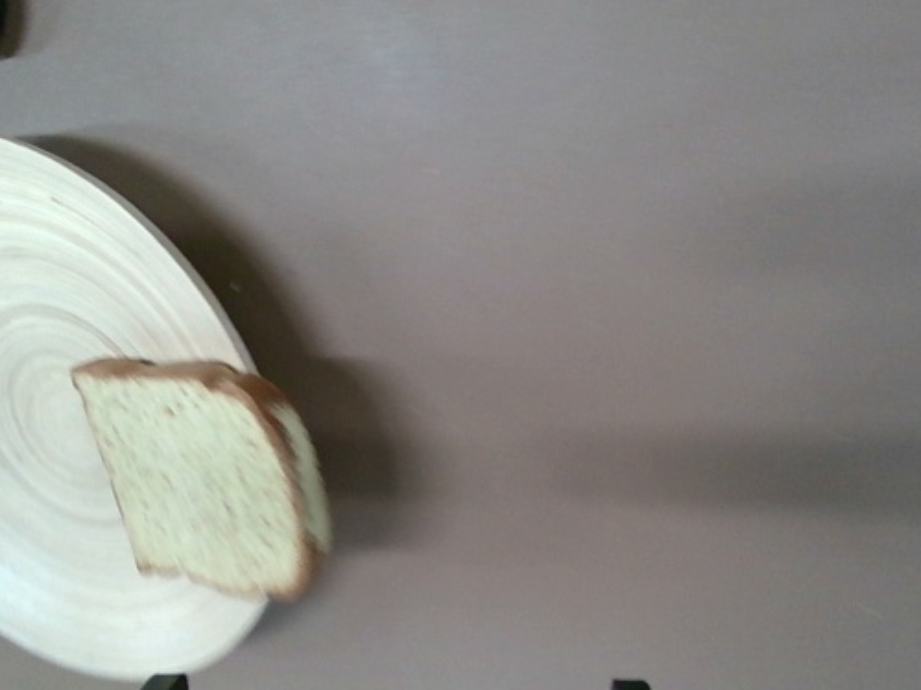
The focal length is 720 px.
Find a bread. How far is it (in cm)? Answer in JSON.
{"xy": [203, 445], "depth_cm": 31.3}
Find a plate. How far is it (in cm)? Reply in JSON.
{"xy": [8, 270], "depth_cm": 35.5}
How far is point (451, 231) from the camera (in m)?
0.302
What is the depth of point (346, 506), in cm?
37.7
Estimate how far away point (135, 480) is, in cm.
35.4
